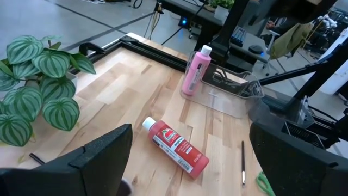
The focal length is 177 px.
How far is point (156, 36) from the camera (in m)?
3.011
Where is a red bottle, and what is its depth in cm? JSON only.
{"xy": [176, 147], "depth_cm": 35.4}
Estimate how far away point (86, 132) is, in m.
0.362
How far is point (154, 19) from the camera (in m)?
1.271
